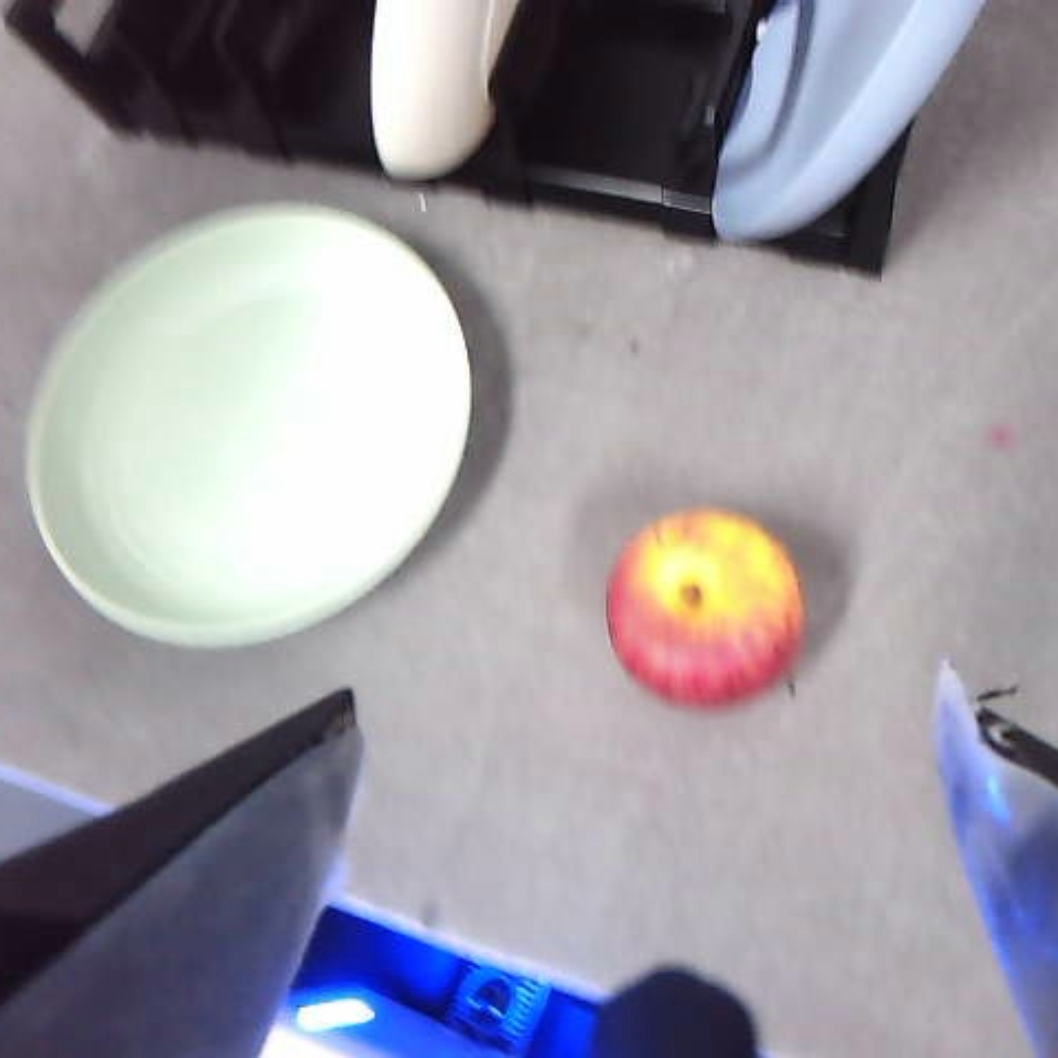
Suppose I mirror this picture across its horizontal axis. Would the apple then appear on the right or left?
right
If the centre marker had to be moved to sit on the apple, should the marker go left or right?
right
